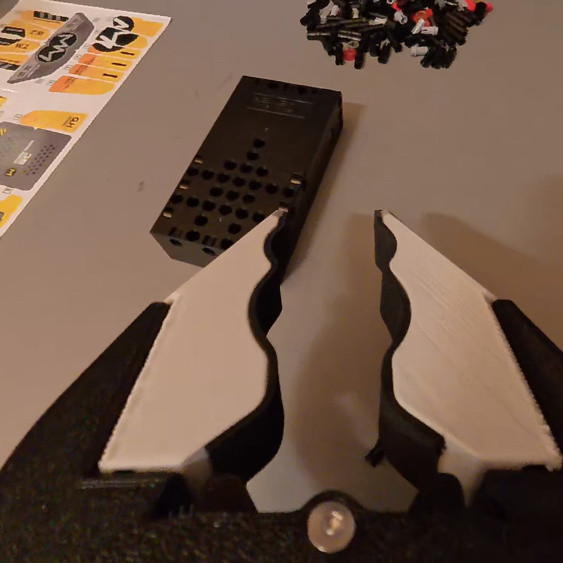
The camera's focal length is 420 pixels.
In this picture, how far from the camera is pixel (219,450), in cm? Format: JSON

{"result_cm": 6.8}

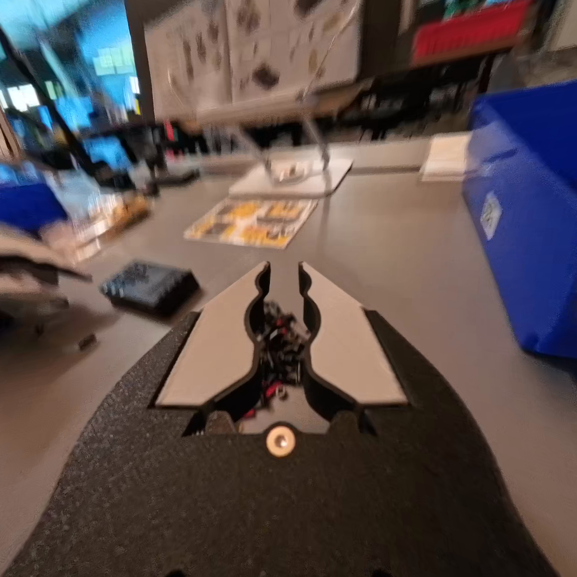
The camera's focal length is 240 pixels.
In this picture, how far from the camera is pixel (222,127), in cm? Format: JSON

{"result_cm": 39.2}

